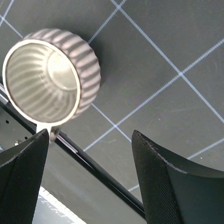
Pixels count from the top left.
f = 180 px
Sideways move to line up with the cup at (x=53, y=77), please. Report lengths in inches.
Left 2.1 in.
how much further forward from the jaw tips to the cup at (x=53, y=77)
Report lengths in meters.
Around 0.113 m.
